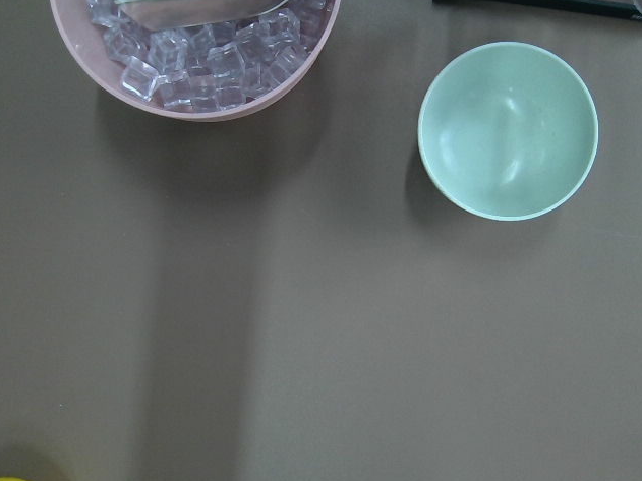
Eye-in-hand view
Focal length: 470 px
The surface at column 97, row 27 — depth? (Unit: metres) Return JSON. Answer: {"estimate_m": 0.350}
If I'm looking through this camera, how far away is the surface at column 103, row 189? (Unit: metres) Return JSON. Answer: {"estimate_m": 0.410}
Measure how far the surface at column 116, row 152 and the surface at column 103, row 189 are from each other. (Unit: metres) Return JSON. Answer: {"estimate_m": 0.035}
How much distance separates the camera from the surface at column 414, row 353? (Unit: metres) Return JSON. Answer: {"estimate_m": 0.409}
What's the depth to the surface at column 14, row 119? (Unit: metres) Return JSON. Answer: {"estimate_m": 0.410}
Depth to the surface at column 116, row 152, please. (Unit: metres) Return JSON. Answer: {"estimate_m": 0.410}
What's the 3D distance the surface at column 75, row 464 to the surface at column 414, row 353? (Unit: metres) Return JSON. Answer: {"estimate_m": 0.309}
